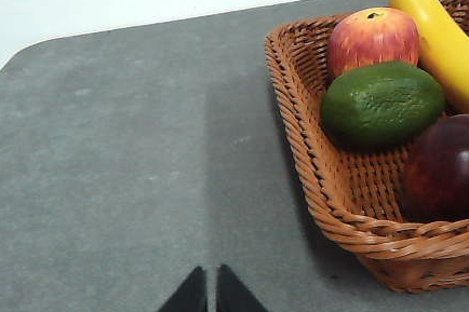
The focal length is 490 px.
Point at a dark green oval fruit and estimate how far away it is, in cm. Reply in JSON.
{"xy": [383, 102], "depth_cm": 31.2}
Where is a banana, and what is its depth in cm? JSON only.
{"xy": [458, 54], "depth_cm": 35.3}
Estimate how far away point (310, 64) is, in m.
0.43
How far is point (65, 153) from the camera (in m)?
0.42
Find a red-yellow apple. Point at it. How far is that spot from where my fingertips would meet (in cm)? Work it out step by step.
Where the fingertips would meet: pixel (216, 280), depth ≈ 12.3 cm
Red-yellow apple: pixel (372, 37), depth ≈ 35.6 cm
Ahead = object depth - fingertip depth = 35.6 - 12.3 = 23.3 cm
Right of the fingertips ≈ 11.5 cm
Down from the fingertips ≈ -12.0 cm
Straight-line distance = √(ahead² + right² + down²) = √(23.3² + 11.5² + (-12.0)²) = 28.6 cm
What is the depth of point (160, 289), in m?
0.28
